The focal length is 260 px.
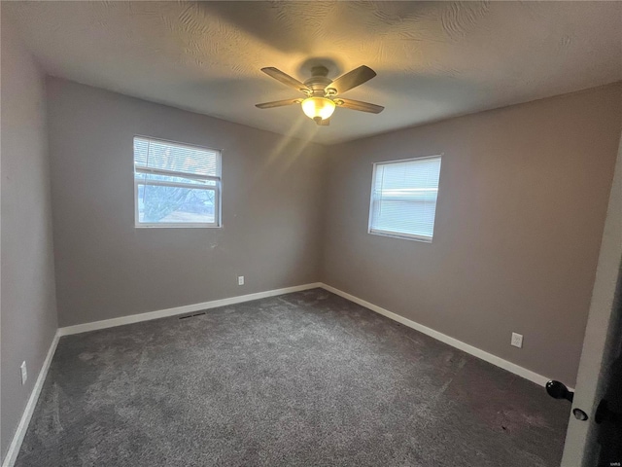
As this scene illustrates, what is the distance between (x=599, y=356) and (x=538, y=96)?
7.86ft

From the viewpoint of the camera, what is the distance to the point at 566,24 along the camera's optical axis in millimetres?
1369

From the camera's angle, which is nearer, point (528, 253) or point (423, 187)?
point (528, 253)

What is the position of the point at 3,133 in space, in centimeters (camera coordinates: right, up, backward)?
(-164, 53, -141)

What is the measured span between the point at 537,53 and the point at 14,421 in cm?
368

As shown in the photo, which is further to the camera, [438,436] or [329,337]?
[329,337]

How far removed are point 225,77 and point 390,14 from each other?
136cm

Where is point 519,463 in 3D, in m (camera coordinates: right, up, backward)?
(1.19, -1.31, -1.50)

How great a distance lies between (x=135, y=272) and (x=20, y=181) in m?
1.49

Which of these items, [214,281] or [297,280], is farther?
[297,280]

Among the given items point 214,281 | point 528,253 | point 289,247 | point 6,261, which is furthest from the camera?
point 289,247

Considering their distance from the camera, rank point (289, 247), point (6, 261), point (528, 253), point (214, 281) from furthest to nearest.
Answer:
point (289, 247), point (214, 281), point (528, 253), point (6, 261)

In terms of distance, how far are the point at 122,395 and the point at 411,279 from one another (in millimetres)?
2956

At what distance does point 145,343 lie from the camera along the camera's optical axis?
2.54m

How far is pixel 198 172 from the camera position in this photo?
325 centimetres

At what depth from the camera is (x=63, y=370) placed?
6.88 ft

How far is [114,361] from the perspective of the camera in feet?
7.36

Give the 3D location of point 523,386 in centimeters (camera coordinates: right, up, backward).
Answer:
(178, -128, -221)

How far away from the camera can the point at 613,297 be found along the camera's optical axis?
637 millimetres

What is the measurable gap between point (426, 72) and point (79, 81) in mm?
2997

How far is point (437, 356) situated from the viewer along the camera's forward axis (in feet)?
8.47

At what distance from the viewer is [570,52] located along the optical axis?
1.58 meters

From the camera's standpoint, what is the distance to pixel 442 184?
9.53 ft
